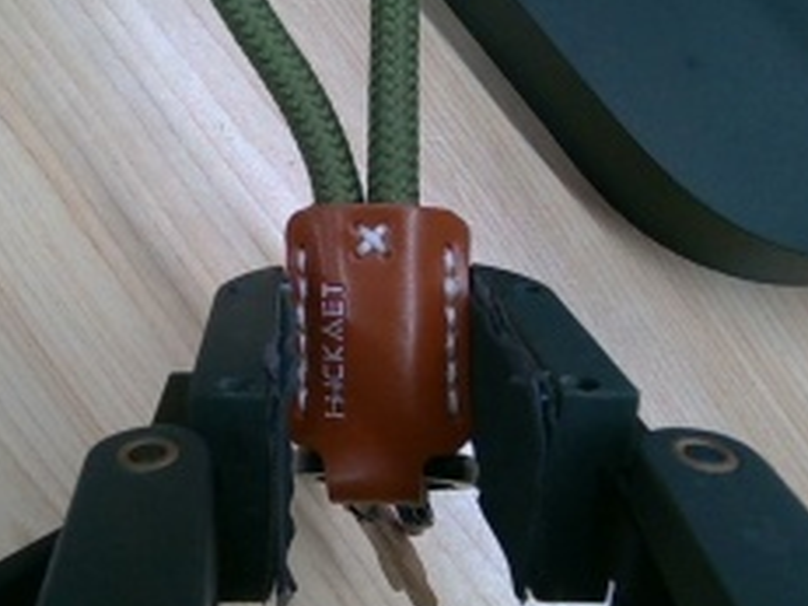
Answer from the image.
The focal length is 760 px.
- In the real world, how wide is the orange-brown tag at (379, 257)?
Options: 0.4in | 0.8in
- 0.8in
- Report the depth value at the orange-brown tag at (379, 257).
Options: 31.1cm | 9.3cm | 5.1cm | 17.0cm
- 9.3cm
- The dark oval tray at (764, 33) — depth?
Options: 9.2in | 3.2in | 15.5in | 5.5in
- 9.2in
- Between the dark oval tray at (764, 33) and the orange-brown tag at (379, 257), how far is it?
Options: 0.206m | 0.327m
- 0.206m
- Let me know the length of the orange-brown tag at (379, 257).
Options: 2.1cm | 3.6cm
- 3.6cm
